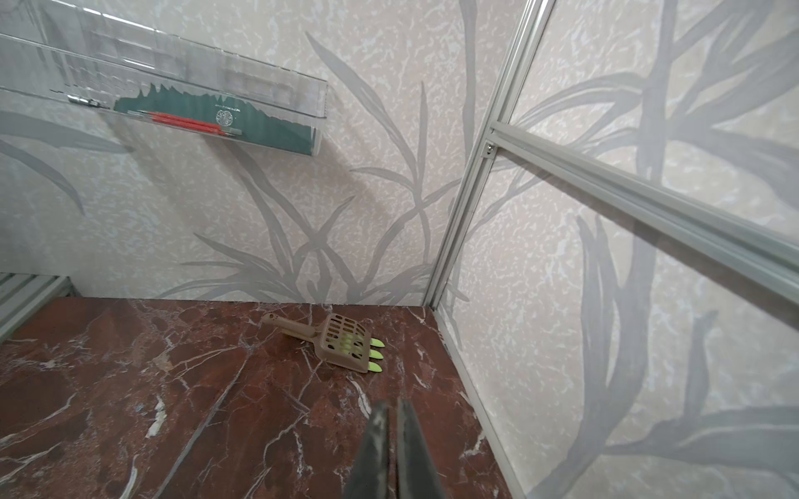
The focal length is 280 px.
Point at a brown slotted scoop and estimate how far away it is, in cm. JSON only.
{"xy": [342, 340], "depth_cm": 49.5}
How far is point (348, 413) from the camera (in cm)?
43.1
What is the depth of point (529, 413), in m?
0.422
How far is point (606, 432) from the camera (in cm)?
32.0
